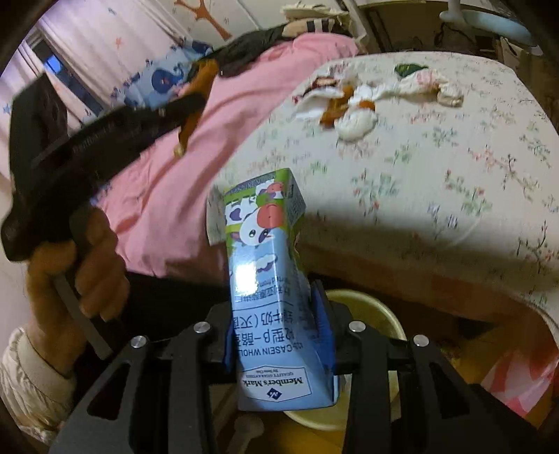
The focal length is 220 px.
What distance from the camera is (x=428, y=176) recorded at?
14.2 cm

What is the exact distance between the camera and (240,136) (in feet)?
1.186

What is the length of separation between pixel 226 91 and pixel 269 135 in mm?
284

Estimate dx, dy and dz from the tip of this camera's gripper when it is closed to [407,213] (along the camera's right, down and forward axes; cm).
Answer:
(9.4, -5.3, 1.0)

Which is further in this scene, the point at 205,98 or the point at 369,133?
the point at 369,133

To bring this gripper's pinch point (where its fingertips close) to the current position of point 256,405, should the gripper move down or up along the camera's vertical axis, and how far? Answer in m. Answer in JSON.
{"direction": "down", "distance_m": 0.035}

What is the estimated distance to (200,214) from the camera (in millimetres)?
316

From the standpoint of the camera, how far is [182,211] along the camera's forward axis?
1.017 ft

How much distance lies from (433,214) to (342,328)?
0.365 feet

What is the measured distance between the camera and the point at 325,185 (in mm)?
194

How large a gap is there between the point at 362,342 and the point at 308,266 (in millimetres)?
403

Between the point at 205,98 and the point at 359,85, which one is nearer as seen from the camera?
the point at 205,98

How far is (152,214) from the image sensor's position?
311mm

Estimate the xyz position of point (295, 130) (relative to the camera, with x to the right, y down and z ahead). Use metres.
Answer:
(0.024, -0.152, 0.286)

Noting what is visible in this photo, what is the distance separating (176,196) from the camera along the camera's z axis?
315 mm

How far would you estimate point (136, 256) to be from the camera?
28.8cm

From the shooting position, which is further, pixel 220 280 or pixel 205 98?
pixel 220 280

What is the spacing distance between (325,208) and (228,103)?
36.0cm

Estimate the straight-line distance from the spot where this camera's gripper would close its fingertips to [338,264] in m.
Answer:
0.248

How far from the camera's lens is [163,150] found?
20.88 inches

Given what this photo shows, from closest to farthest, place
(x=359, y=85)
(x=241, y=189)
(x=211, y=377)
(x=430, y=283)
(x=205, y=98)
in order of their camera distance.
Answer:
1. (x=211, y=377)
2. (x=241, y=189)
3. (x=205, y=98)
4. (x=430, y=283)
5. (x=359, y=85)

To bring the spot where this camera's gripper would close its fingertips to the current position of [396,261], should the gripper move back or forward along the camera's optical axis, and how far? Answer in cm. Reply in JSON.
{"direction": "forward", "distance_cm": 4.2}

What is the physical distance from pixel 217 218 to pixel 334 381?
29.0 centimetres

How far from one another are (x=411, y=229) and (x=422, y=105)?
0.190 meters

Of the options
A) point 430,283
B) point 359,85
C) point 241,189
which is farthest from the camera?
point 359,85

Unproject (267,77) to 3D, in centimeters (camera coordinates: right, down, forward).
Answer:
(-3.1, -40.1, 43.7)

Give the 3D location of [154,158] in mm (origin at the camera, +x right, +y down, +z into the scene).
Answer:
(-400, -247, 575)
